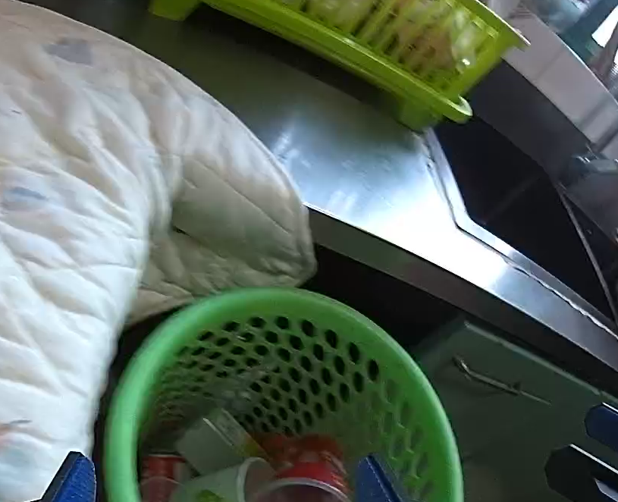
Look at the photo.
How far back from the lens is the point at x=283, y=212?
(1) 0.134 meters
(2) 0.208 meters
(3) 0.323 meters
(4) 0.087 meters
3
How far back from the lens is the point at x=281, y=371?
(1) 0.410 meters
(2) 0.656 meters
1
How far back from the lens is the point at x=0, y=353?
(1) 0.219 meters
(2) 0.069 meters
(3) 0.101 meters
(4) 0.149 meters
4
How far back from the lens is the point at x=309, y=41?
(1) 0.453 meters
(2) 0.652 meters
1
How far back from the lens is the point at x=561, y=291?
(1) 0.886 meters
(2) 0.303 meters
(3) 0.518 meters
3
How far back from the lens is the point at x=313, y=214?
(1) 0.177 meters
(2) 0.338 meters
2
